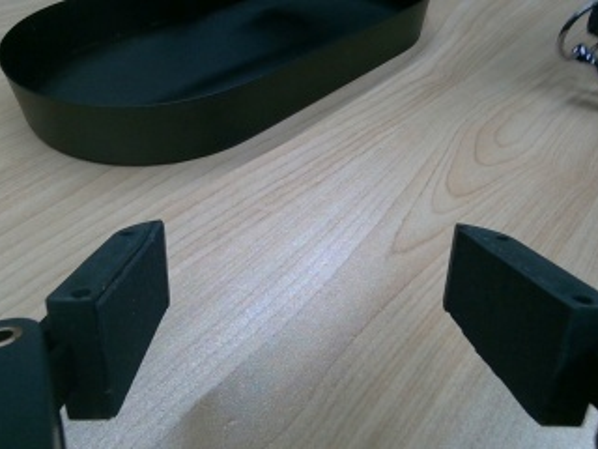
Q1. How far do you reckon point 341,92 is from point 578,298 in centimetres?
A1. 19.4

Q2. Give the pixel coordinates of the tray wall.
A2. 152,139

